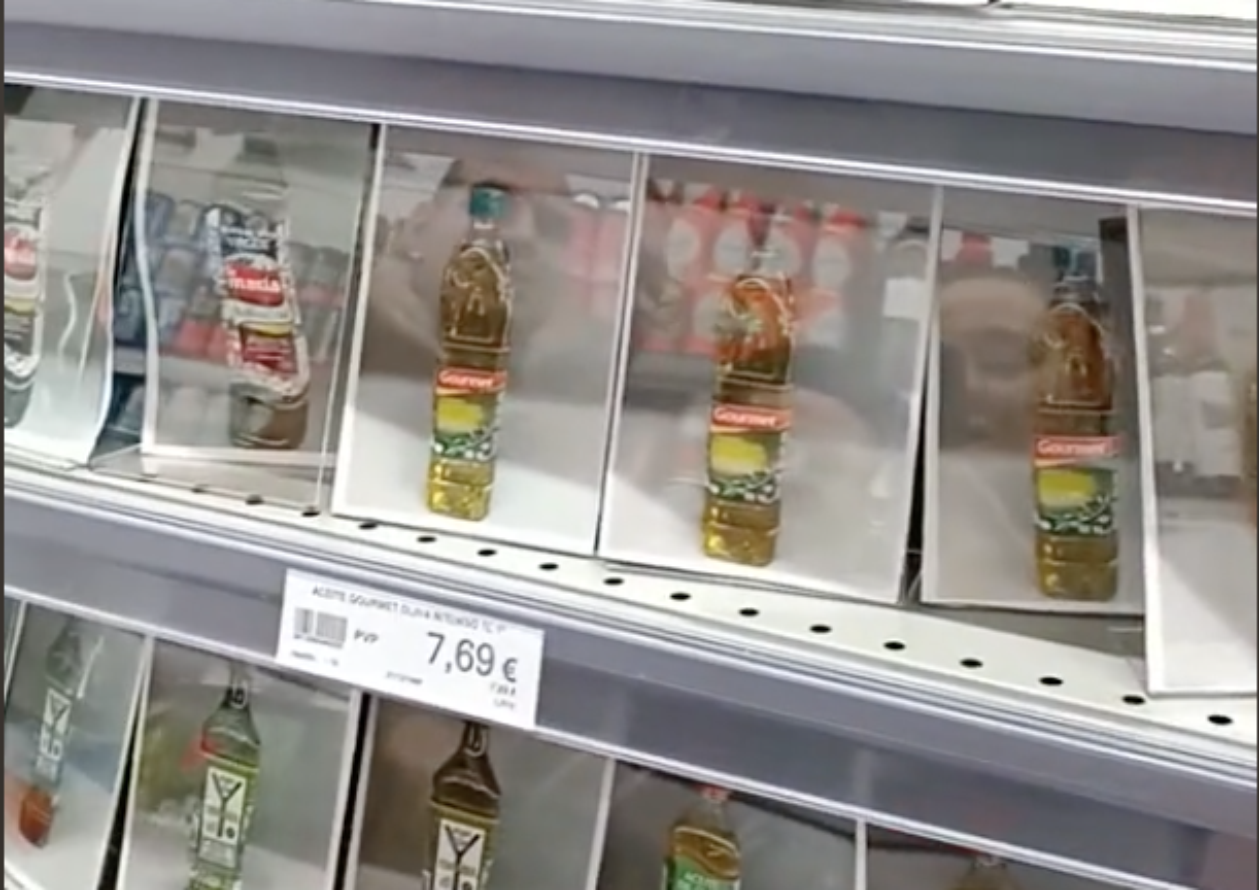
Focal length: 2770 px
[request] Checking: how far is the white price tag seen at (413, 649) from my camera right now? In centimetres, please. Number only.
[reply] 106.9
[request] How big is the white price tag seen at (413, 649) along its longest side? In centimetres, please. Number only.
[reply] 10.3
